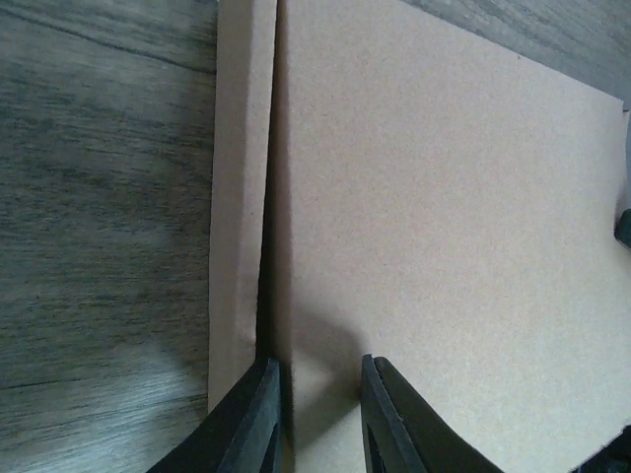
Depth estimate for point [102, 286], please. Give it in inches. 4.0 in.
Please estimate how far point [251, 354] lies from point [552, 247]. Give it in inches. 4.8 in.
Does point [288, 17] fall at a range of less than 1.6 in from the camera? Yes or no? No.
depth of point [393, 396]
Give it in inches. 2.7 in.
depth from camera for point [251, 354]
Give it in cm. 8.9 cm.
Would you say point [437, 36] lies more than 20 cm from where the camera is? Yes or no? No.
